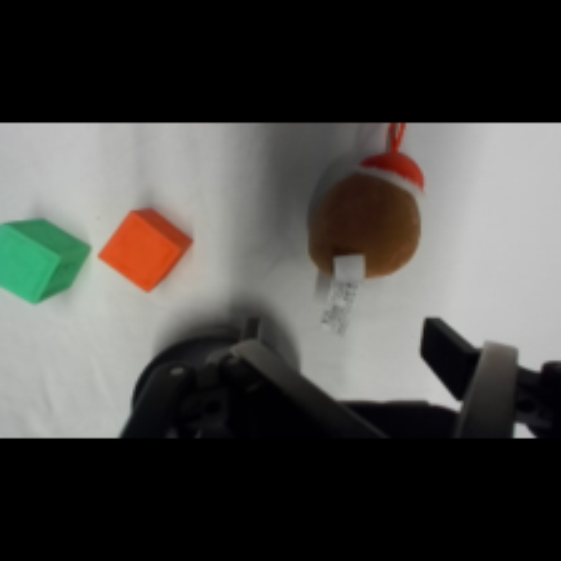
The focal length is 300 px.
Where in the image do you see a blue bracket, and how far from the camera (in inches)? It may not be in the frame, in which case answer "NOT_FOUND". NOT_FOUND
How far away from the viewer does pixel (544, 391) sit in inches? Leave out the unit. 3.9
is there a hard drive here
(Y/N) N
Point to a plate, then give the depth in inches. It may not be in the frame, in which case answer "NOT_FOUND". NOT_FOUND
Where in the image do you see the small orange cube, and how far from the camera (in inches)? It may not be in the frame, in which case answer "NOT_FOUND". (144, 249), 10.9 inches
